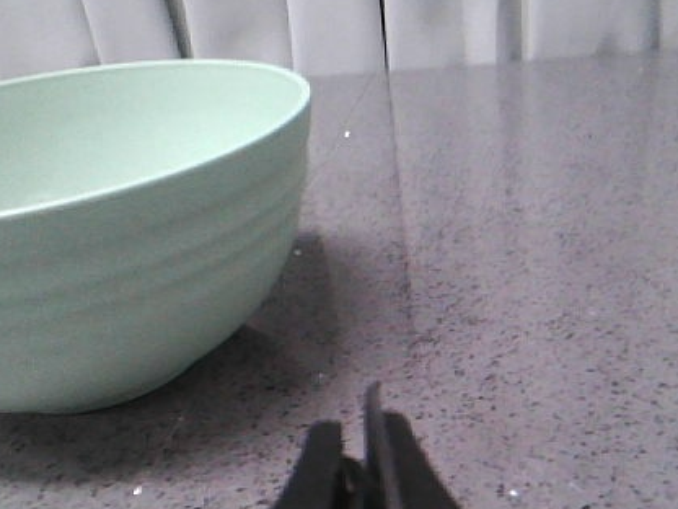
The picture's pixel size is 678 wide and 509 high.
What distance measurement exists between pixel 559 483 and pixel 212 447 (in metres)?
0.11

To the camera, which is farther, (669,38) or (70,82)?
(669,38)

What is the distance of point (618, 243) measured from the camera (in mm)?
372

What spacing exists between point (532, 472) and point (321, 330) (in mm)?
116

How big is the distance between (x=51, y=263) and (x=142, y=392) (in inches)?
3.13

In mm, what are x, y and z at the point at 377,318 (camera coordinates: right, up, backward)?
(16, -27, -334)

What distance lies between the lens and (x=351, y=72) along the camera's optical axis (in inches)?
30.30

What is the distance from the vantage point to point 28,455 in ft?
0.90

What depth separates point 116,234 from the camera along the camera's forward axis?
0.22 metres

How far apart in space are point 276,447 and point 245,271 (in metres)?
0.06

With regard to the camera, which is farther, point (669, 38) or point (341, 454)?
point (669, 38)

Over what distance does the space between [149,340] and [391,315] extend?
0.393 feet

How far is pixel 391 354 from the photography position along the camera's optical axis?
1.011ft

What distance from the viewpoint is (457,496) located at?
0.769 feet

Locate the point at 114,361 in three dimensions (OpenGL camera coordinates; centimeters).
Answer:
(-6.9, -3.3, -24.7)

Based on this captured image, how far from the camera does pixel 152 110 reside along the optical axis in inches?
15.09

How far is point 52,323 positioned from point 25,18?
25.98 inches

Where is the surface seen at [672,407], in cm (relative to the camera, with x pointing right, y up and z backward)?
(10.8, -4.9, -26.0)

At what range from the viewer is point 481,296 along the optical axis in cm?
34.2

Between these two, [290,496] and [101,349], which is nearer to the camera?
[290,496]

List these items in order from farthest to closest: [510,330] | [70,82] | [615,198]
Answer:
[615,198] > [70,82] > [510,330]

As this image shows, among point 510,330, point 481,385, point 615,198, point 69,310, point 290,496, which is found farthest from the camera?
point 615,198

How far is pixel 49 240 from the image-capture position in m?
0.21
